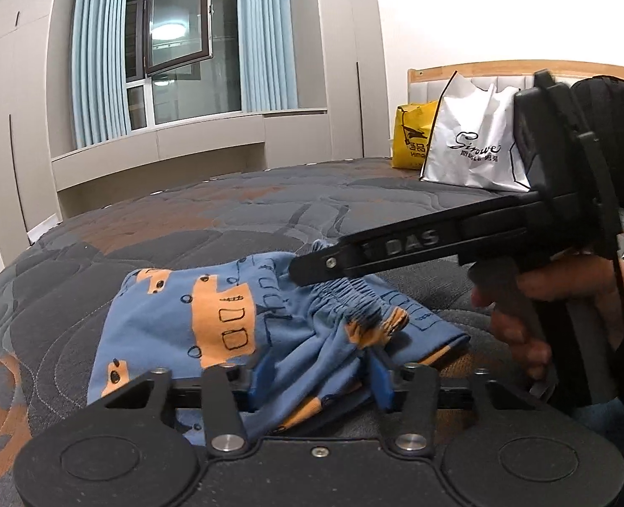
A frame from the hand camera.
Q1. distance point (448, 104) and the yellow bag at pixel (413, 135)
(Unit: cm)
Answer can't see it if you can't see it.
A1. 21.2

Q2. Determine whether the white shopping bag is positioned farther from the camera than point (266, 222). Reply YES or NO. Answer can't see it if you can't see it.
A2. YES

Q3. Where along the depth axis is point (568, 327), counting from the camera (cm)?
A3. 11.4

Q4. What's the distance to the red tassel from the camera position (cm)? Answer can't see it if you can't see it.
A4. can't see it

